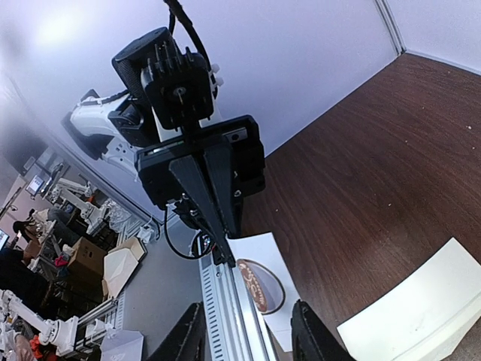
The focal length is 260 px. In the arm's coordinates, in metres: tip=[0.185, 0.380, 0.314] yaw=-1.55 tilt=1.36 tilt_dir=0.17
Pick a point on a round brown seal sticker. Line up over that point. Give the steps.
Round brown seal sticker: pixel (263, 283)
Where the gripper would land: (283, 331)
Gap right in the image ≈ 0.001 m
Gap up in the image ≈ 0.019 m
Image right, in the arm's axes = (cos(yaw), sin(yaw)) = (cos(-1.55), sin(-1.55)) = (0.021, -1.000)
Image up, in the arm's axes = (-sin(yaw), cos(yaw)) = (1.000, 0.021)
Move = gap right · image right + gap up · image up = 0.001 · (0.021, -1.000) + 0.019 · (1.000, 0.021) = (0.019, -0.001) m
Goal = tip + move = (0.185, 0.380) + (0.019, -0.001) = (0.204, 0.379) m
Distance to move = √(0.019² + (-0.001)²) = 0.019 m
Lined up to begin with (within 0.02 m)? 0.019 < 0.02, so yes
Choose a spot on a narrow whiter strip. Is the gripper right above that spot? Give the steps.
Narrow whiter strip: pixel (418, 323)
Where the gripper would land: (283, 331)
Gap right in the image ≈ 0.070 m
Gap up in the image ≈ 0.035 m
Image right, in the arm's axes = (cos(yaw), sin(yaw)) = (cos(-1.55), sin(-1.55)) = (0.021, -1.000)
Image up, in the arm's axes = (-sin(yaw), cos(yaw)) = (1.000, 0.021)
Move = gap right · image right + gap up · image up = 0.070 · (0.021, -1.000) + 0.035 · (1.000, 0.021) = (0.036, -0.069) m
Goal = tip + move = (0.185, 0.380) + (0.036, -0.069) = (0.221, 0.311) m
Distance to move = √(0.036² + (-0.069)²) = 0.078 m
Lined up (within 0.02 m)? 0.078 ≥ 0.02, so no
